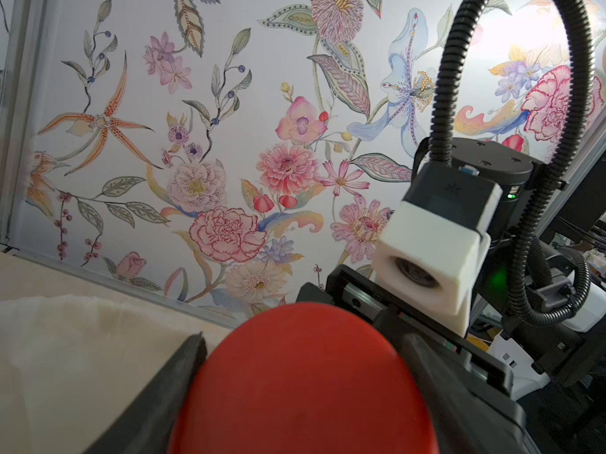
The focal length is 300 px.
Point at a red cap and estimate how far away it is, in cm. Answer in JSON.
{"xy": [304, 384], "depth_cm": 7.6}
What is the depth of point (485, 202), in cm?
10.8
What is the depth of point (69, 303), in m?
0.205
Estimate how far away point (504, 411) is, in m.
0.125
